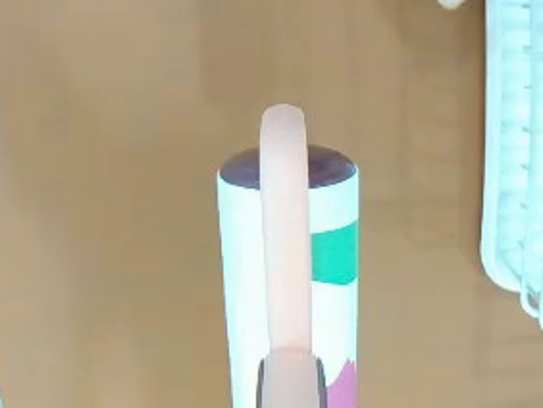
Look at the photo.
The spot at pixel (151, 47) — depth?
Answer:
about 41.7 cm
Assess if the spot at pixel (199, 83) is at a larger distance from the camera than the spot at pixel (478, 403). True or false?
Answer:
false
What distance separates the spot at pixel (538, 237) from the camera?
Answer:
about 46.4 cm
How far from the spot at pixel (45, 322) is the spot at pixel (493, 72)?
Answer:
about 34.1 cm
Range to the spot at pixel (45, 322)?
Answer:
about 45.0 cm
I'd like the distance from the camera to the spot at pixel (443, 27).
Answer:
about 43.0 cm
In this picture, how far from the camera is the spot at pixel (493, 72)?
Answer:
about 43.8 cm
